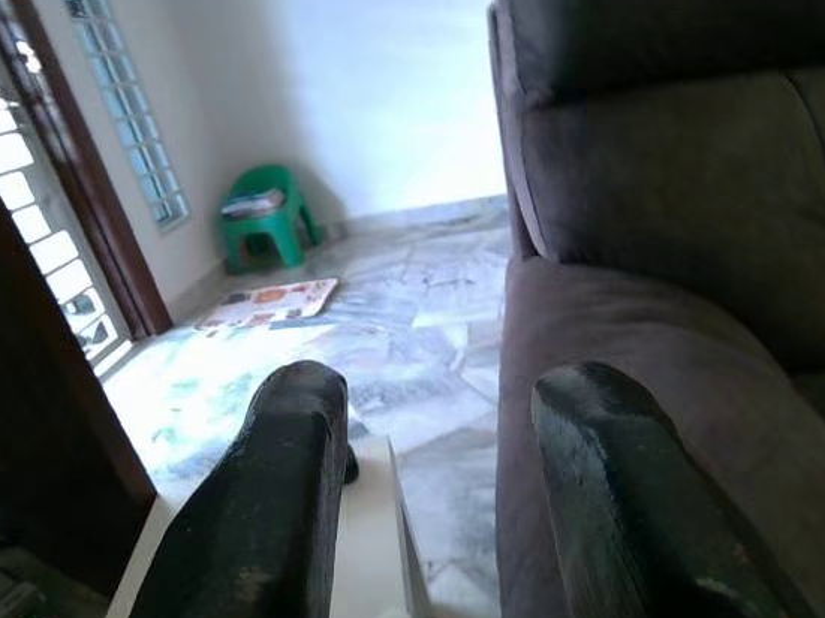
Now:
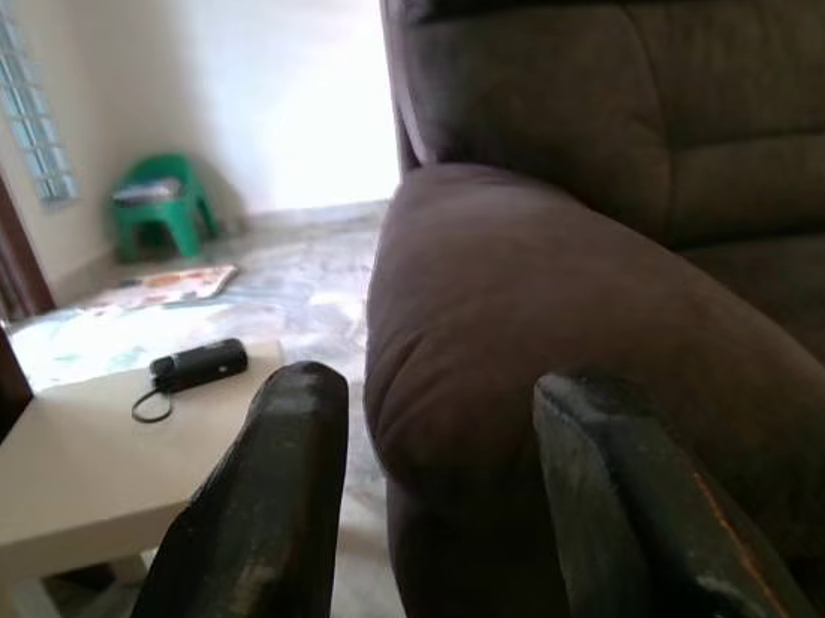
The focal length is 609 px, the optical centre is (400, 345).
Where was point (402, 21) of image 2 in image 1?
[518, 106]
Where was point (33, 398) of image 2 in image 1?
[156, 498]
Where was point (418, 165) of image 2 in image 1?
[536, 255]
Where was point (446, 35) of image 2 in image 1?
[571, 124]
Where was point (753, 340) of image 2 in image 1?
out of view
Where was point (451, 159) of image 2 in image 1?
[575, 261]
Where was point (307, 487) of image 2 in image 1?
on the gripper
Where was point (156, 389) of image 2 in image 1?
hidden
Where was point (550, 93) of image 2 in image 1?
[694, 189]
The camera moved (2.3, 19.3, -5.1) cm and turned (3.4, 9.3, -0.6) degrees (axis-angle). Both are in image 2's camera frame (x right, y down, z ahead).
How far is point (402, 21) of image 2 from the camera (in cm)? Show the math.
Match in image 1: (518, 106)
Lens distortion: small
Without the rotation = (518, 106) rotated by (-3.4, -9.3, 0.6) degrees = (419, 151)
Shift in y = 151 - 21 = 130 px
Pixels from centre = 151 - 345 = -194 px
Depth = (focal length × move down - pixels from centre × move ahead) / shift = (609 × 19.3 - (-194) × (-5.1)) / 130 = (11753.7 - 989.4) / 130 = 10764.3 / 130 = 82.8 cm
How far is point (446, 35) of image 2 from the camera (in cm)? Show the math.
Match in image 1: (571, 124)
Lens distortion: small
Without the rotation = (571, 124) rotated by (-3.4, -9.3, 0.6) degrees = (468, 171)
Shift in y = 171 - 35 = 136 px
Pixels from centre = 171 - 345 = -174 px
Depth = (focal length × move down - pixels from centre × move ahead) / shift = (609 × 19.3 - (-174) × (-5.1)) / 136 = (11753.7 - 887.4) / 136 = 10866.3 / 136 = 79.9 cm
